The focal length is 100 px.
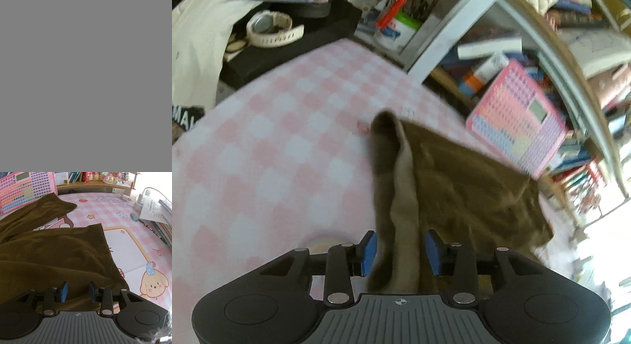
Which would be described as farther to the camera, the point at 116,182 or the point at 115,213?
the point at 116,182

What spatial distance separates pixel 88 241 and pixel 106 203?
0.834ft

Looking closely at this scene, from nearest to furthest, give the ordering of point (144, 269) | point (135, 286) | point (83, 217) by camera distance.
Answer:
1. point (135, 286)
2. point (144, 269)
3. point (83, 217)

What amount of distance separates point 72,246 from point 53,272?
0.082 m

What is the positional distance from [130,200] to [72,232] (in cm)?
39.9

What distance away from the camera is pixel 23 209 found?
30.5 cm

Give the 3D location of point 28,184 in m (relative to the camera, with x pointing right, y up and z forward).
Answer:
(-0.269, 0.363, 0.315)

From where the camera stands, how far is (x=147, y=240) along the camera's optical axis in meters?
0.258

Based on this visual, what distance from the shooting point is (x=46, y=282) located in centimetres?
15.4

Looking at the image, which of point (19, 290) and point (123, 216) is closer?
point (19, 290)

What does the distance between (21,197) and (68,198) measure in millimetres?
234

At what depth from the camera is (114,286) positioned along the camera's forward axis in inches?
6.07

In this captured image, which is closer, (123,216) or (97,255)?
(97,255)

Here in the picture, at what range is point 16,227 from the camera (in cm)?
24.0

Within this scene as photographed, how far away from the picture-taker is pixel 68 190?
471 mm

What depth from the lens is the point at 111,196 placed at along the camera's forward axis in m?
0.426

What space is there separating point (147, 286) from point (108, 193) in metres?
0.501

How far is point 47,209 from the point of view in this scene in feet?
0.978

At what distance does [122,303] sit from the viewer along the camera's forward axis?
0.075m

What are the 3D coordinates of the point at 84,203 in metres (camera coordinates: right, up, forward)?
(-0.004, 0.223, 0.358)

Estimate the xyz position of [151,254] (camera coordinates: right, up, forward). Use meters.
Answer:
(0.182, 0.010, 0.229)

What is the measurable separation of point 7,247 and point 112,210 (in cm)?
37.5

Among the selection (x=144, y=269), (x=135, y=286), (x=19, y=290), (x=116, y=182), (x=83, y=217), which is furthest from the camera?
(x=116, y=182)
